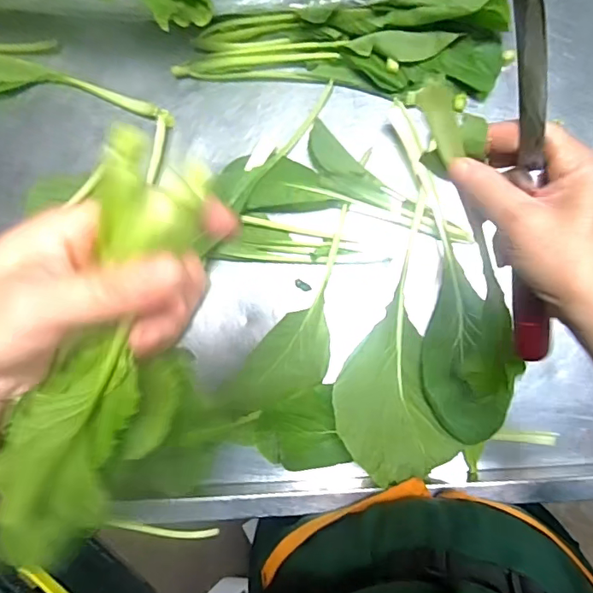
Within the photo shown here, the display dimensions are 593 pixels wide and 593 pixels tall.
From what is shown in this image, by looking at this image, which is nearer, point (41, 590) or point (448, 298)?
point (448, 298)

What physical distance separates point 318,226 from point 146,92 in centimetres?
23.6

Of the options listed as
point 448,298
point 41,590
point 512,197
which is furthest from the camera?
point 41,590

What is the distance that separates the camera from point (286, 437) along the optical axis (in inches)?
18.60

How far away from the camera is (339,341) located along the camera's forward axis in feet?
1.714

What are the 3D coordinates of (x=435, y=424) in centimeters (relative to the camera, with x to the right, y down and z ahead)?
(12.9, 11.8, 44.8)

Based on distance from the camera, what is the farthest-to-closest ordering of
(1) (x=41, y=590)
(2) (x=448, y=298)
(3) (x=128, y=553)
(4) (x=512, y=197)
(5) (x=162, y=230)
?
(3) (x=128, y=553) → (1) (x=41, y=590) → (2) (x=448, y=298) → (4) (x=512, y=197) → (5) (x=162, y=230)

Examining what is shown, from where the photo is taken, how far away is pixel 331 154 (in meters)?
0.477

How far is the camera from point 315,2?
469 mm

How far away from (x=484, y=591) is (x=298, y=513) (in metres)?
0.211

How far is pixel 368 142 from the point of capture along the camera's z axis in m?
0.509

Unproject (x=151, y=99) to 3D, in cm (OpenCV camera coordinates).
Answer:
(-15.3, -21.0, 55.1)

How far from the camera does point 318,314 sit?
1.551 feet

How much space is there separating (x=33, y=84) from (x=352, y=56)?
13.37 inches

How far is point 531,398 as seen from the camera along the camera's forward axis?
502mm

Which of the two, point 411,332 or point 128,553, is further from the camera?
point 128,553

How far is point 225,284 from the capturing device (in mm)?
514

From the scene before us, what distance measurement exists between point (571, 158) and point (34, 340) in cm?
25.2

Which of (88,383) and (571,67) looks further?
(571,67)

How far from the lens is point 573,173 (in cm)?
23.8

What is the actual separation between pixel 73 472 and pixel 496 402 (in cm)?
36.8

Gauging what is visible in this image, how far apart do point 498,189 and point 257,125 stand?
0.331 meters

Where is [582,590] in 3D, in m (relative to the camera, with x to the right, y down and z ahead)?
(0.207, 0.213, 0.339)
